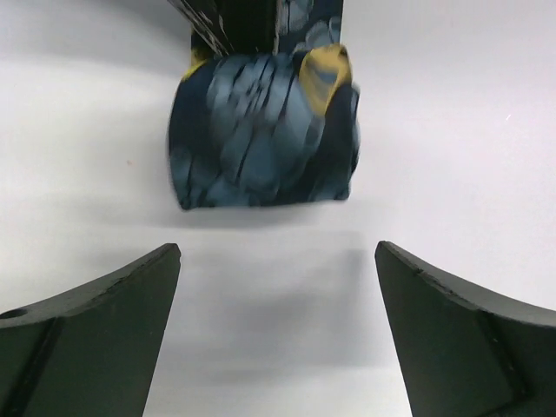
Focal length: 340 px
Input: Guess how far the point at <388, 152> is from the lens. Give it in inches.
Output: 6.4
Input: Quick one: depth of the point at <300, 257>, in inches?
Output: 6.4
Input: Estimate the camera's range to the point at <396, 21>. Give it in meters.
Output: 0.161
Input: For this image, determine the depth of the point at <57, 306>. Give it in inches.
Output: 3.3
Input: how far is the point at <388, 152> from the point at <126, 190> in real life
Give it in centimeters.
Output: 12.3
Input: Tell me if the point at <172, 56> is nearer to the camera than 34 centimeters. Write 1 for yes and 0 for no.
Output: 1
